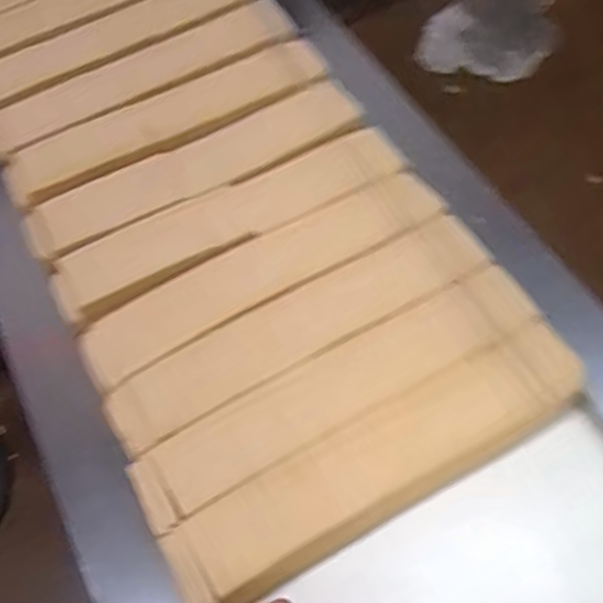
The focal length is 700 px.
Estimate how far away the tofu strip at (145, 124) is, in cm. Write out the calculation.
Opposite edges: (8, 185), (319, 57)
Real size ≈ 39.8 cm
Size in pixels = √((319 - 8)² + (185 - 57)²) = 336 px
Depth = focal length · real size / size in pixels = 700 · 39.8 / 336 = 82.9 cm
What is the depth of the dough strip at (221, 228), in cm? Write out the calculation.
Opposite edges: (57, 301), (383, 138)
Real size ≈ 39.0 cm
Size in pixels = √((383 - 57)² + (301 - 138)²) = 364 px
Depth = focal length · real size / size in pixels = 700 · 39.0 / 364 = 75.0 cm
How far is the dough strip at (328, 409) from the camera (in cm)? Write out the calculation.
Opposite edges: (141, 500), (518, 286)
Real size ≈ 39.4 cm
Size in pixels = √((518 - 141)² + (500 - 286)²) = 434 px
Depth = focal length · real size / size in pixels = 700 · 39.4 / 434 = 63.5 cm
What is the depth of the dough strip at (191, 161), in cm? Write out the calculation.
Opposite edges: (30, 240), (351, 101)
Real size ≈ 39.4 cm
Size in pixels = √((351 - 30)² + (240 - 101)²) = 350 px
Depth = focal length · real size / size in pixels = 700 · 39.4 / 350 = 78.8 cm
